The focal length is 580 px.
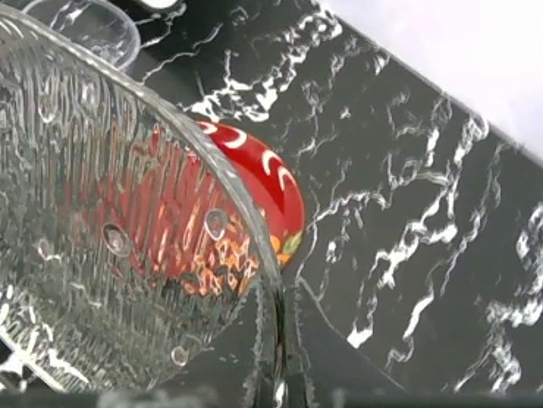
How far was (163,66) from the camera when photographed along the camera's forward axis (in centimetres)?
54.9

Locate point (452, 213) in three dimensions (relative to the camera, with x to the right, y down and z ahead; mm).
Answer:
(181, 10, 568)

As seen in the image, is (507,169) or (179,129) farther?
(507,169)

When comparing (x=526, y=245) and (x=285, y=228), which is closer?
(x=285, y=228)

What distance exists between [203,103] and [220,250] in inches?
15.62

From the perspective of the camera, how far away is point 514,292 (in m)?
0.538

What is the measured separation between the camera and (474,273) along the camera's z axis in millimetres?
535

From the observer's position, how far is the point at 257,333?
0.334 feet

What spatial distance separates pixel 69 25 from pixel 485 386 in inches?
17.47

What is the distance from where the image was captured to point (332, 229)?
1.669 ft

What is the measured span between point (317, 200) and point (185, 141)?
14.85 inches

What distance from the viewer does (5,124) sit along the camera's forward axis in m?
0.179

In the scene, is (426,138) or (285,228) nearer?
(285,228)

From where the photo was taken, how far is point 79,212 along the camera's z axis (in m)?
0.184

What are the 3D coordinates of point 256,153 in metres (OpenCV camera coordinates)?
(-0.013, -0.043, 0.497)

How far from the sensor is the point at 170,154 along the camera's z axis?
15.5cm

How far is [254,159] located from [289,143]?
0.065 m

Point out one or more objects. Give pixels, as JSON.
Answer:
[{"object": "glass bowl", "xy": [78, 209]}]
